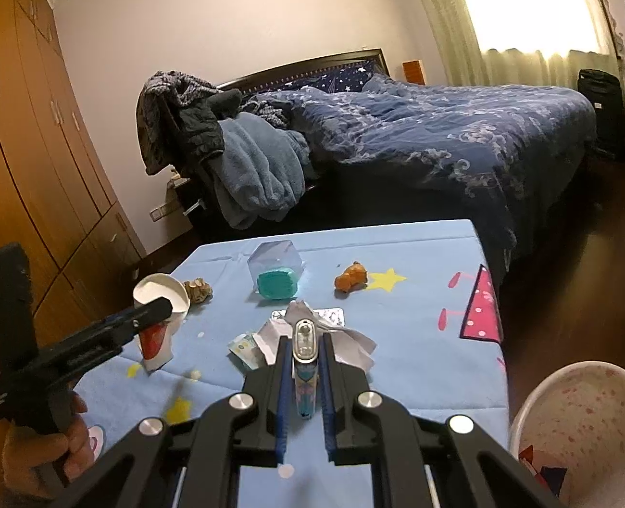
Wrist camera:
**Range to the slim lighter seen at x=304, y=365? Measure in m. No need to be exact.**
roughly 0.11 metres

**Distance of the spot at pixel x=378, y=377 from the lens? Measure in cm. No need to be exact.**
roughly 24 centimetres

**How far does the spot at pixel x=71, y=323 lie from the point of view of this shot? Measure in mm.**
roughly 529 millimetres

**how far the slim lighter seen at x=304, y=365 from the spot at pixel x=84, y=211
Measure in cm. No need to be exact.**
roughly 133 centimetres

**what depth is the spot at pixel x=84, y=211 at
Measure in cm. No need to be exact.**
roughly 99 centimetres

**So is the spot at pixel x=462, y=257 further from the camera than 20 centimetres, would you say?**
yep

